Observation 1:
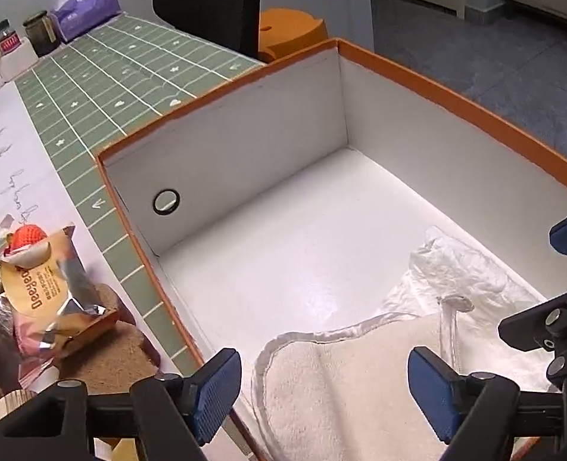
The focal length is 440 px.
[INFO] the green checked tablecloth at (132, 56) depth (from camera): 698 millimetres
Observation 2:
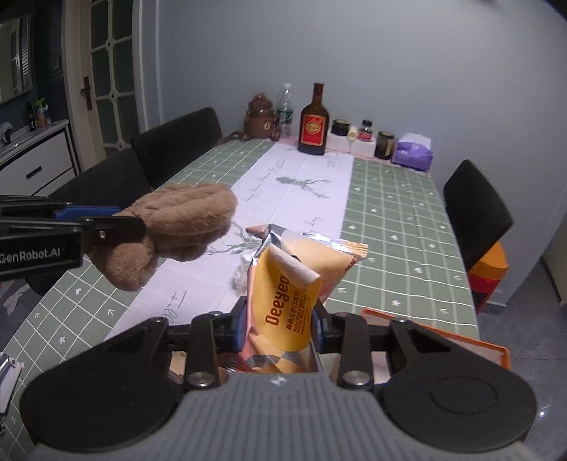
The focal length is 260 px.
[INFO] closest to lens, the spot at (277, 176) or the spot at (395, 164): The spot at (277, 176)
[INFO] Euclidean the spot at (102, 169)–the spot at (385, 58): 965 millimetres
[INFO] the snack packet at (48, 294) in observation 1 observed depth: 275 millimetres
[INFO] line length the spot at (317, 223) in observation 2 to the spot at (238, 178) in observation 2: 275 millimetres
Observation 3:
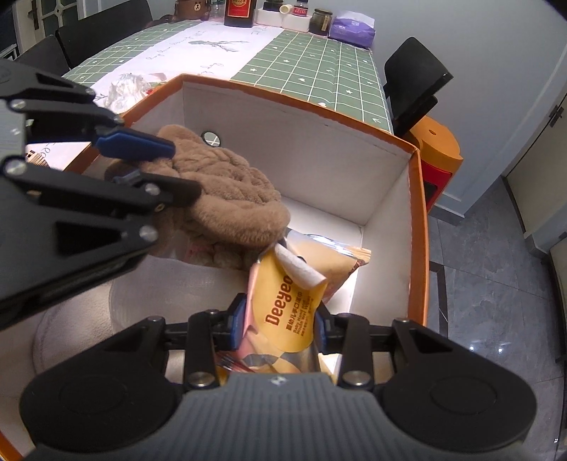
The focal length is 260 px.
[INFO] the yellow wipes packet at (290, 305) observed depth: 135 millimetres
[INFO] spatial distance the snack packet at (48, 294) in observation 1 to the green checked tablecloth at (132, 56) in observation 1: 553 millimetres
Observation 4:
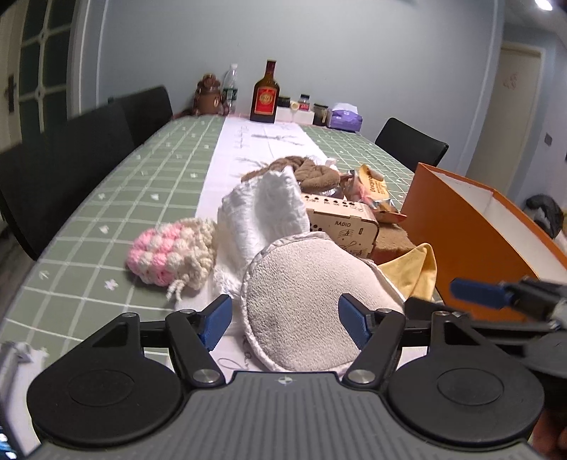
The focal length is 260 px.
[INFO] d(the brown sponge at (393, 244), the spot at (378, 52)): 1132 millimetres
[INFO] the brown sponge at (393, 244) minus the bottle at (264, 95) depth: -571 millimetres
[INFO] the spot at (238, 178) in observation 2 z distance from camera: 715 millimetres
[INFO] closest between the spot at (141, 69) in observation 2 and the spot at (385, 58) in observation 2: The spot at (385, 58) in observation 2
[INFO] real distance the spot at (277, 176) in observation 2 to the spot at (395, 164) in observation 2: 478 millimetres
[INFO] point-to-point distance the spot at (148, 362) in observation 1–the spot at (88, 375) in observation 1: 47 millimetres
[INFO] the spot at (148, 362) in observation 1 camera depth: 268 millimetres
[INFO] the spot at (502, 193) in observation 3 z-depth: 1748 millimetres
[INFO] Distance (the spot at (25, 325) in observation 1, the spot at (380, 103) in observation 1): 312 millimetres
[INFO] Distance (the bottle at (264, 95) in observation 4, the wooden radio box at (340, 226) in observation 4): 813 millimetres
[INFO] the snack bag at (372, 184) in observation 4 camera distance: 366 millimetres
